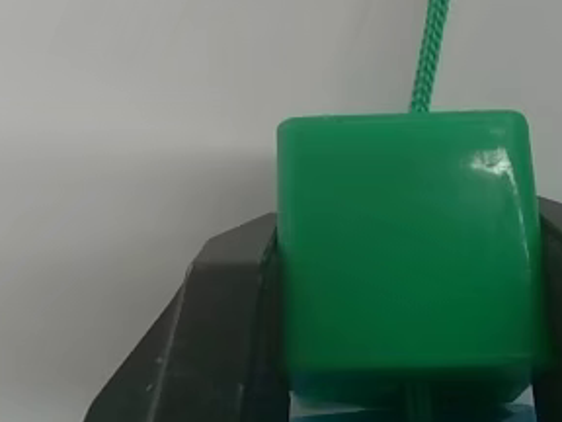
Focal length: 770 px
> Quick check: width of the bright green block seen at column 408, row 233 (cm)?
2.7 centimetres.
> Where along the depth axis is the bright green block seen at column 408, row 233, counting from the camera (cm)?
8.1 centimetres.
